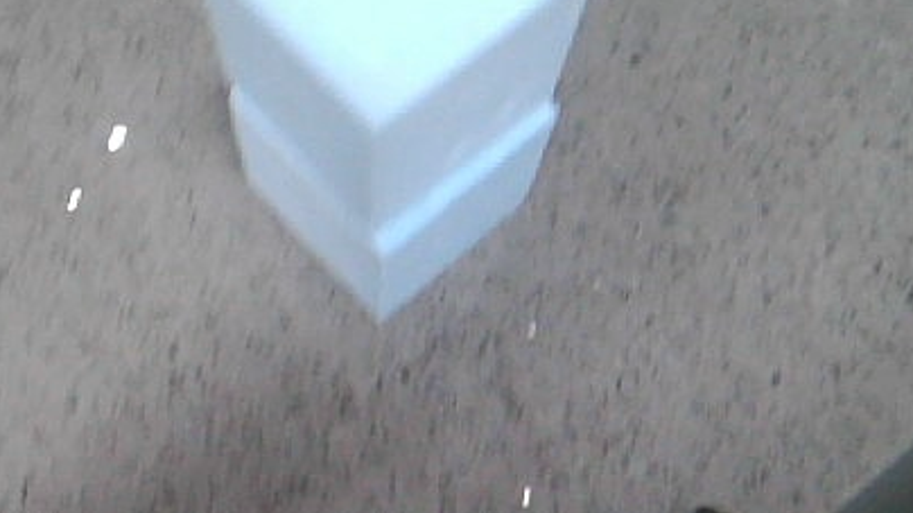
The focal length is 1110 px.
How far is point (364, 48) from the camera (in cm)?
21.8
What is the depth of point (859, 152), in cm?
33.9
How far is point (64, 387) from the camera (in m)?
0.325
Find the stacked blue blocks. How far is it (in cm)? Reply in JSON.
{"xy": [392, 98], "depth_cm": 21.6}
